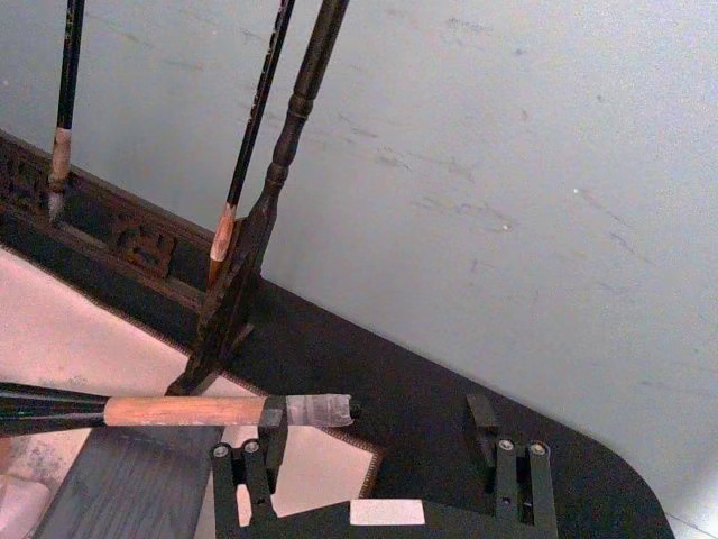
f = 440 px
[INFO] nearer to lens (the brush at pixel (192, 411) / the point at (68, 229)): the brush at pixel (192, 411)
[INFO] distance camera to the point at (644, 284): 0.38 metres
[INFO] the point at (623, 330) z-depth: 0.40 metres
